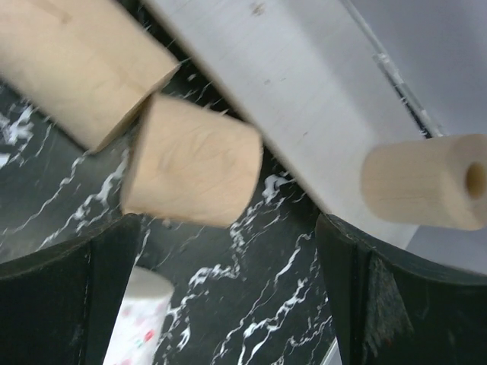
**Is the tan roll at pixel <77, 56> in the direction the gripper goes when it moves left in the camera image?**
Yes.

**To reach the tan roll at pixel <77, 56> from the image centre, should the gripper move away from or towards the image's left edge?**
Towards.

